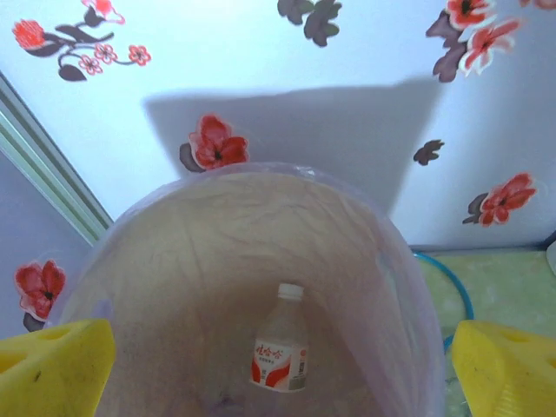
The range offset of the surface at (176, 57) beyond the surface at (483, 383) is 249 millimetres.
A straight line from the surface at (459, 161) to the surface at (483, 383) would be 419 millimetres long.
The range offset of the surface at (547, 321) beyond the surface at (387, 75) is 155 millimetres.
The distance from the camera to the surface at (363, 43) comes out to 321 millimetres.
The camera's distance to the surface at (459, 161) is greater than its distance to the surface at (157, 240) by 119 millimetres.
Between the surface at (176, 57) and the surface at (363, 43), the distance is 179 millimetres.
